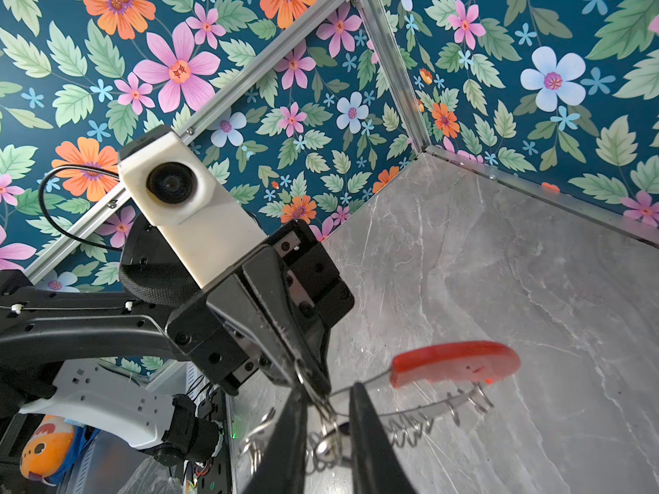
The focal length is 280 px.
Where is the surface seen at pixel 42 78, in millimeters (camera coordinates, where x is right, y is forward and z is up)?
(-483, 454, 265)

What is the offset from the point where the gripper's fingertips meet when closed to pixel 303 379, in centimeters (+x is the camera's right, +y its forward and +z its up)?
(-0.7, 0.7, 0.2)

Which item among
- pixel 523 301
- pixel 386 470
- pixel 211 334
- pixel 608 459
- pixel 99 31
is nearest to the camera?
pixel 386 470

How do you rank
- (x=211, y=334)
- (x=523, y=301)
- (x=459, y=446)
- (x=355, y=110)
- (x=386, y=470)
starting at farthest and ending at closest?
(x=355, y=110) > (x=523, y=301) > (x=459, y=446) > (x=211, y=334) > (x=386, y=470)

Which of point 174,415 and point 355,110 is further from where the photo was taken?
point 355,110

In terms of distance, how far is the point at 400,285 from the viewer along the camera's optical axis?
0.539 meters

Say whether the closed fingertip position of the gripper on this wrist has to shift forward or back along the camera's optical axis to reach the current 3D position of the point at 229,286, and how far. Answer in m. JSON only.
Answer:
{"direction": "forward", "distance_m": 0.057}

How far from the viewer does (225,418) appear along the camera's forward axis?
57.8cm

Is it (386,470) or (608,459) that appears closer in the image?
(386,470)

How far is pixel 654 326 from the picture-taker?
325 millimetres

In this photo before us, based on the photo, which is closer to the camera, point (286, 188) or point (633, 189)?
point (633, 189)

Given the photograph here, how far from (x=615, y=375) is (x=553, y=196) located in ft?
0.933

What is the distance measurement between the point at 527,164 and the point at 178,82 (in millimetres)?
674

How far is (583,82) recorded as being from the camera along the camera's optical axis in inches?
13.72

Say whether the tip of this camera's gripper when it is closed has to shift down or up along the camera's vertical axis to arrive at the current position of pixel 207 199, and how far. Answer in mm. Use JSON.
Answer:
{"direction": "up", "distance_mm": 71}

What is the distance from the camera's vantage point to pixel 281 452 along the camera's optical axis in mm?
66

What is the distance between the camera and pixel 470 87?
509mm

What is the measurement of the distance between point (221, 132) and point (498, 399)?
2.149 ft

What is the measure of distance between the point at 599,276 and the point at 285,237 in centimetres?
43.8

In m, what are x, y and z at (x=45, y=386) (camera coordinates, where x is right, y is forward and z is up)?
(-0.336, 0.331, -0.155)

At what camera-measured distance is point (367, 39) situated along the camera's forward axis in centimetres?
61.1

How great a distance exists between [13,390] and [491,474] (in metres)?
0.541

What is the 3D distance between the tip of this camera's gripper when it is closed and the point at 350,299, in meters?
0.099

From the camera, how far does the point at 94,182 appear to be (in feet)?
1.803

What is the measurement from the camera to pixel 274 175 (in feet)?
2.240

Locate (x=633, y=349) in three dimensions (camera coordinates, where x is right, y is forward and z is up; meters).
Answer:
(0.348, 0.324, -0.110)

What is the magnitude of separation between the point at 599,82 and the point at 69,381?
752mm
